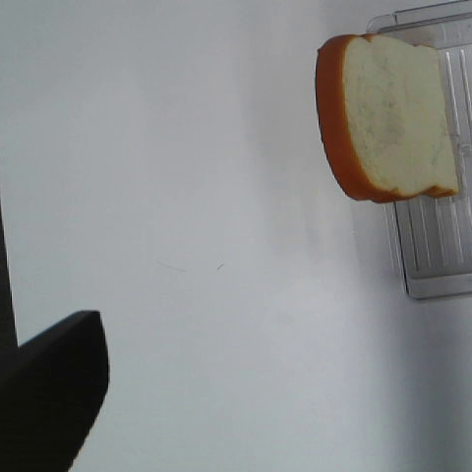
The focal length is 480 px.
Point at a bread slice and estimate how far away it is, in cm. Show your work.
Position in the image: (380, 98)
Edges: (370, 34), (395, 199)
Size in pixels = √((395 − 370)² + (199 − 34)²) = 167 px
Actual size ≈ 9.9 cm
Depth = focal length × actual size / size in pixels = 480 × 9.9 / 167 = 28.5 cm
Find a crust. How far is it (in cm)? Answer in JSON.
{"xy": [340, 152], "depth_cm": 26.5}
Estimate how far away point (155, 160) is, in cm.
39.2
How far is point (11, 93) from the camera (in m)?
0.402
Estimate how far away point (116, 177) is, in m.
0.395
